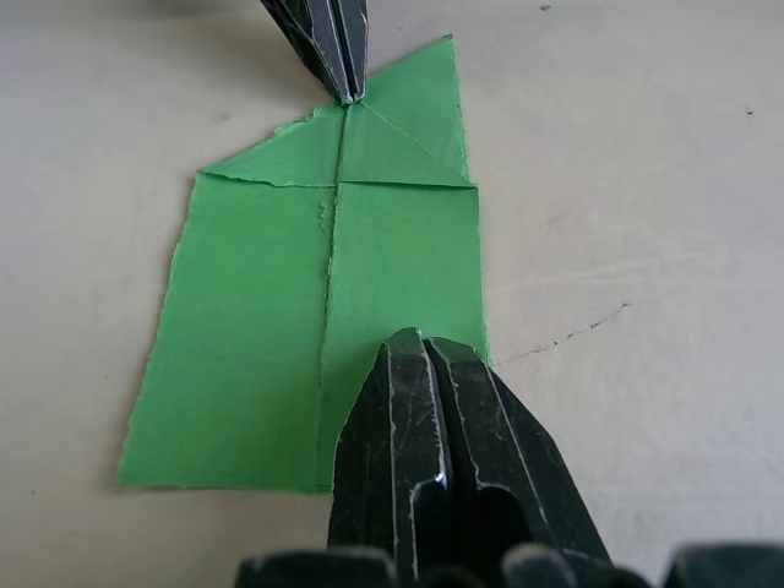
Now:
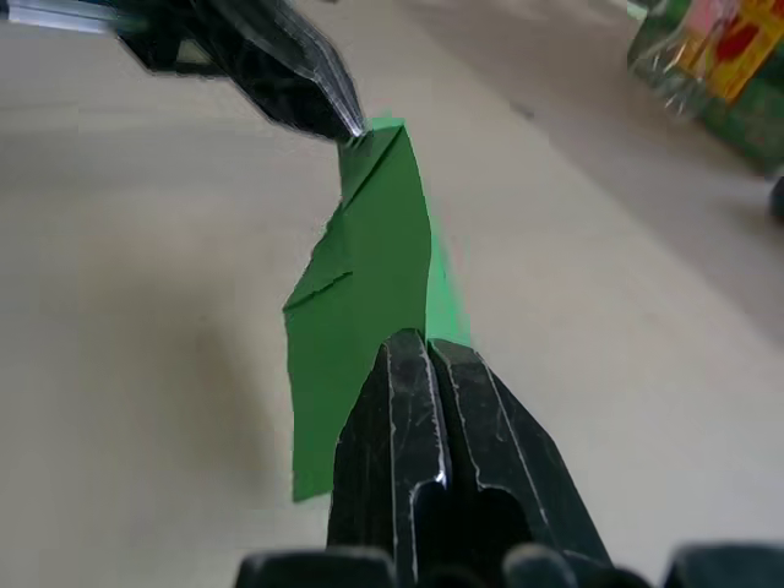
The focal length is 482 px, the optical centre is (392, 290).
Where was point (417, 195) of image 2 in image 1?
moved
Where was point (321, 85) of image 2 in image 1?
moved
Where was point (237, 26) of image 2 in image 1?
moved
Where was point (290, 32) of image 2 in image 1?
moved
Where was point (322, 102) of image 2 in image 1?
moved
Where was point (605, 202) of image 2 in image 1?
out of view
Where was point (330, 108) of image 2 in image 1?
moved
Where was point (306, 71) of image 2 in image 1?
moved
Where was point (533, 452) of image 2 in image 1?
on the gripper
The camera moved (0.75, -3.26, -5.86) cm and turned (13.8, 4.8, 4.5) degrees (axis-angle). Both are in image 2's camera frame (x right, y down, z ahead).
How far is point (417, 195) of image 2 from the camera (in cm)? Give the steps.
In image 1: it moved, so can't triangulate
Depth by eye ≈ 12.9 cm
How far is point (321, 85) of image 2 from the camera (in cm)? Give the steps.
In image 1: it moved, so can't triangulate
Depth by eye ≈ 13.2 cm
